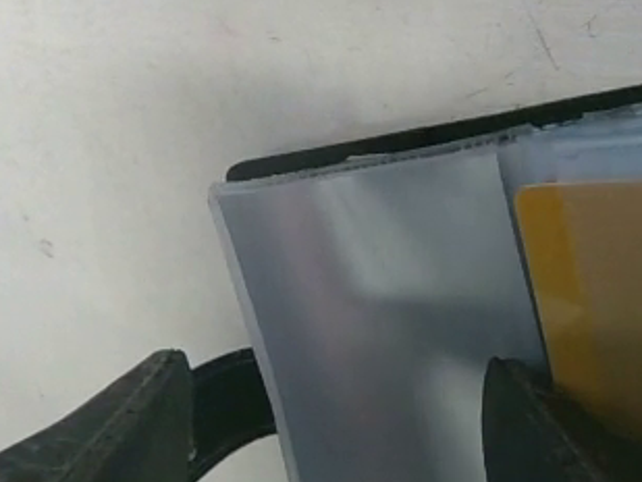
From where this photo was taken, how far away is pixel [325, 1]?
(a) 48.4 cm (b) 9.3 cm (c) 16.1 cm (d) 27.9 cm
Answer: c
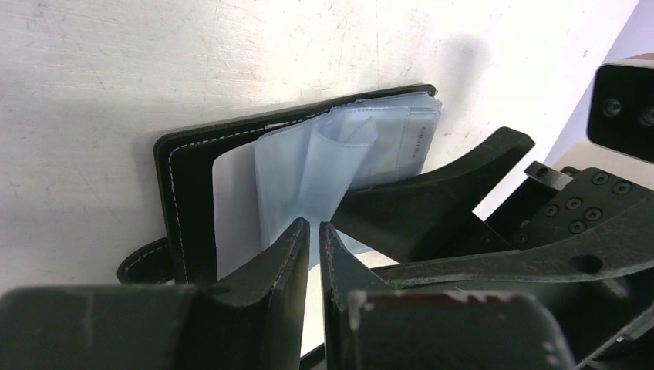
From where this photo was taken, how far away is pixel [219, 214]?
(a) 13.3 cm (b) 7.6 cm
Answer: a
